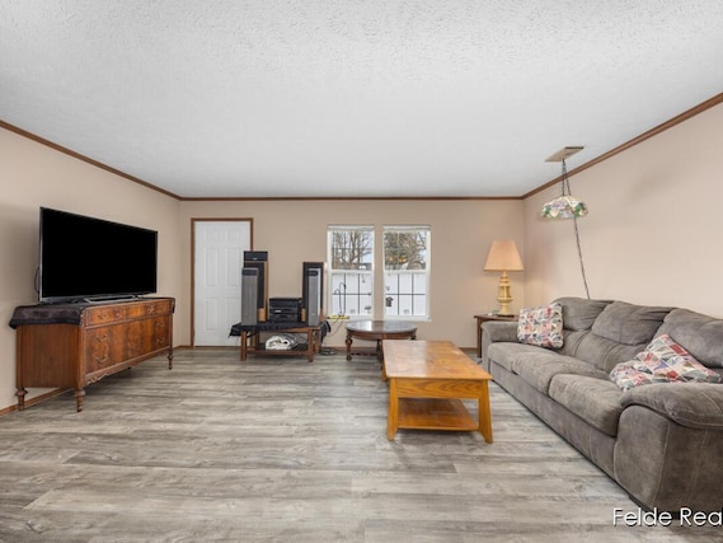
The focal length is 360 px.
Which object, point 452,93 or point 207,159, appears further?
point 207,159

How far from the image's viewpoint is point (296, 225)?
5.39 m

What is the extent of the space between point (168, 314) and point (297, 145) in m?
2.57

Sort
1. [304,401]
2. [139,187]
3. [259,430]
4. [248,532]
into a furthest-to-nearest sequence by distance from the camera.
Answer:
[139,187] > [304,401] > [259,430] > [248,532]

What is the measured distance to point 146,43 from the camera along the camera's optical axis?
72.4 inches

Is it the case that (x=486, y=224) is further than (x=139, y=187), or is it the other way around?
(x=486, y=224)

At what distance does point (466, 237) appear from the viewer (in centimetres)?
534

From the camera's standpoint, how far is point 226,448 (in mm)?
2341

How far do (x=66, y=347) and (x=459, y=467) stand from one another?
315cm

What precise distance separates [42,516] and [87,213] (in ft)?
9.87

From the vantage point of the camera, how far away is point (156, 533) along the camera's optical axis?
157 centimetres

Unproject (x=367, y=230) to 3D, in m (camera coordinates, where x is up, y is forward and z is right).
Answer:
(0.63, 5.47, 0.10)

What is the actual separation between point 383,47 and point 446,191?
3.31 m

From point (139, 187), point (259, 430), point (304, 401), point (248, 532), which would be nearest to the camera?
point (248, 532)

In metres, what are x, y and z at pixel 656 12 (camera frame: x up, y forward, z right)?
(1.19, 1.65, 1.36)

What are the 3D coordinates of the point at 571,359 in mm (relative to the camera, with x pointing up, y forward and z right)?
(-742, 3033, 1776)

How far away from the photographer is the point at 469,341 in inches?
209

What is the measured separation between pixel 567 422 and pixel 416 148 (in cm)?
252

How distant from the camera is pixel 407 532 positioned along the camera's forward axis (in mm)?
1602

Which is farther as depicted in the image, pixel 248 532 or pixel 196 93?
pixel 196 93

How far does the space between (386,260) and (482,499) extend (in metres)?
3.87

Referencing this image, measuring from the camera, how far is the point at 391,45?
1.85 meters

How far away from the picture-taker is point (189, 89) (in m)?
2.29
